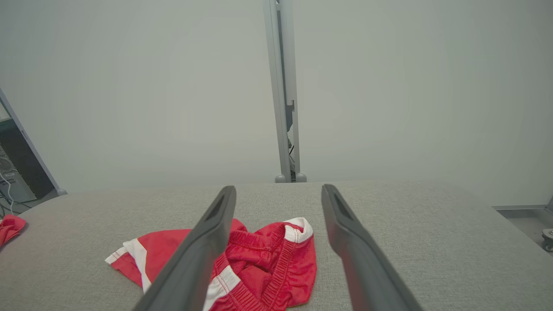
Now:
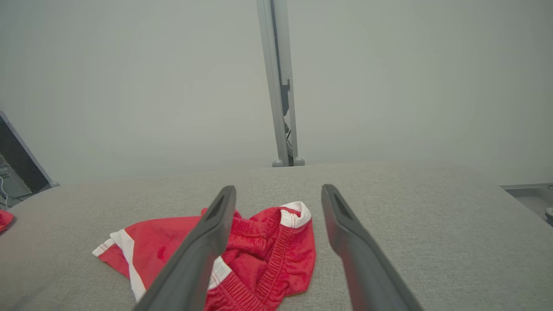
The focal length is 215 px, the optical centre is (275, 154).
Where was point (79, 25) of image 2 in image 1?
[98, 42]
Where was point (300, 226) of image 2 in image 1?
[302, 241]
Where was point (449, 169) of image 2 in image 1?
[445, 190]
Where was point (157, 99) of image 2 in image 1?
[167, 113]
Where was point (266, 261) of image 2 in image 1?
[270, 273]
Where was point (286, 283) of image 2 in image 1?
[288, 294]
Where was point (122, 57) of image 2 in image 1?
[136, 73]
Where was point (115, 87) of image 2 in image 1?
[127, 100]
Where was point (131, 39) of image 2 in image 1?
[146, 57]
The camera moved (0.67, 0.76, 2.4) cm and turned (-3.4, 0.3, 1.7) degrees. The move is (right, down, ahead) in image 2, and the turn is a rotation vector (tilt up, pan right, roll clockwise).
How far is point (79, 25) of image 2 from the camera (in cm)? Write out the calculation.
Same point in image 1: (98, 42)
Lens distortion: too large to triangulate
Estimated depth ≈ 57.9 cm
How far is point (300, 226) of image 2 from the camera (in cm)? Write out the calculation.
Same point in image 1: (302, 241)
Lens distortion: small
Corrected for the turn = (302, 241) rotated by (3.4, -0.3, -1.7) degrees = (303, 226)
Parallax in x = 303 - 300 = 3 px, too small to triangulate
Estimated depth ≈ 24.7 cm
